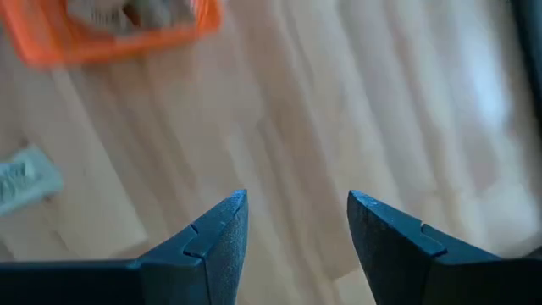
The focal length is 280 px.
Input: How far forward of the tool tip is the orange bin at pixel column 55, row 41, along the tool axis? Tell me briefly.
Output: Something like 10.0 centimetres.
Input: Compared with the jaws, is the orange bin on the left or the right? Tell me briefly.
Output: Left.
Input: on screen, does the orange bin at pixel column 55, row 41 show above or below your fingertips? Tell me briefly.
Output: The orange bin at pixel column 55, row 41 appears above the fingertips in the shot.
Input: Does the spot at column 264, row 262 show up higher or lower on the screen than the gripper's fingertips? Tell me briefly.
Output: The spot at column 264, row 262 is lower in the image.
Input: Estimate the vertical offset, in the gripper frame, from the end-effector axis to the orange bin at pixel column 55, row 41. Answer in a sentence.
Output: It's 6.2 centimetres up.
